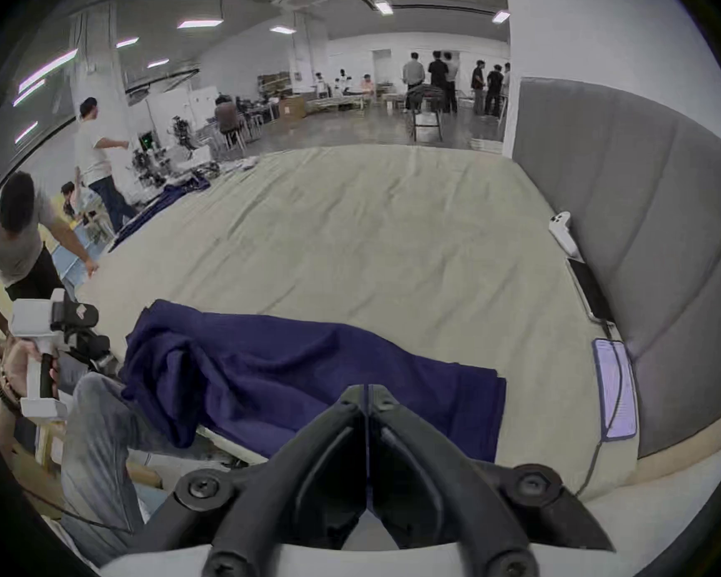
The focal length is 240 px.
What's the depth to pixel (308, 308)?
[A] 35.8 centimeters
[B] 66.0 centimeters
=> [A]
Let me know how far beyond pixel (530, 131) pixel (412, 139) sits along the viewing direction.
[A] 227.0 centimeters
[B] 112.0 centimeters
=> [A]
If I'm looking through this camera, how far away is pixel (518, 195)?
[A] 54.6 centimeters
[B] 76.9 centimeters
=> [A]
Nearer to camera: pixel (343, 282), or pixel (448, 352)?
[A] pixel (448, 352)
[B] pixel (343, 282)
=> [A]
